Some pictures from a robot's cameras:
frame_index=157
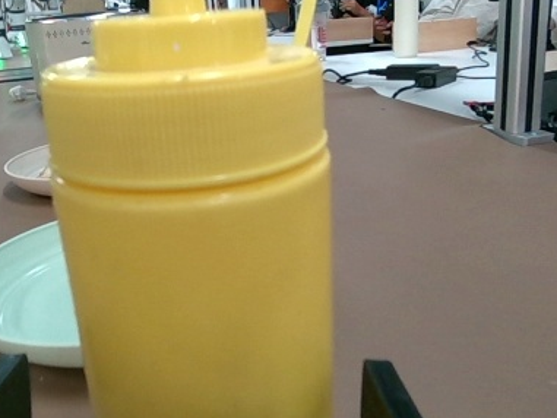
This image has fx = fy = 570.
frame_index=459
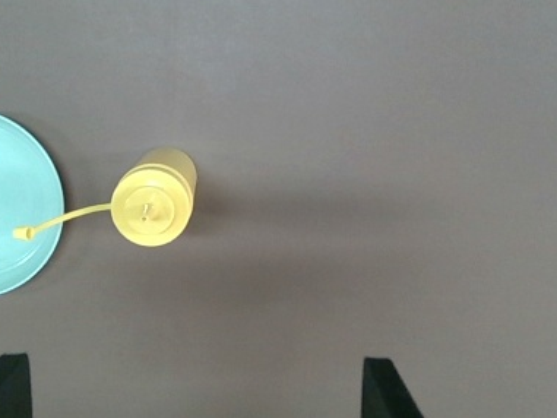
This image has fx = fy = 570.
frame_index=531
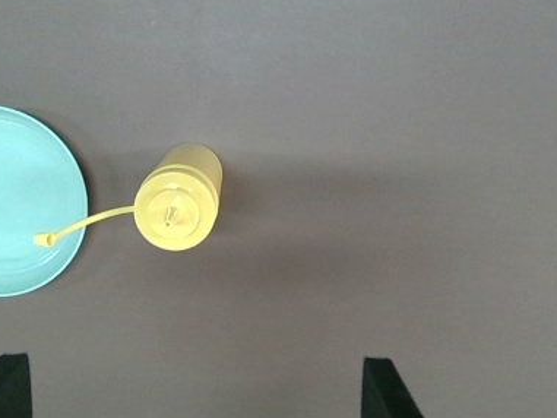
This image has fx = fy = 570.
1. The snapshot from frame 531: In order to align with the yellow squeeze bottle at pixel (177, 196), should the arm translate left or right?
Left!
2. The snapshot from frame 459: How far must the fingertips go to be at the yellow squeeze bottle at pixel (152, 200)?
Something like 273mm.
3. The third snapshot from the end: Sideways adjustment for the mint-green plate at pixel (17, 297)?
Approximately 127mm left.
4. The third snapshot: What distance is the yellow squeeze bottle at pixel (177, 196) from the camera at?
Maybe 414mm.
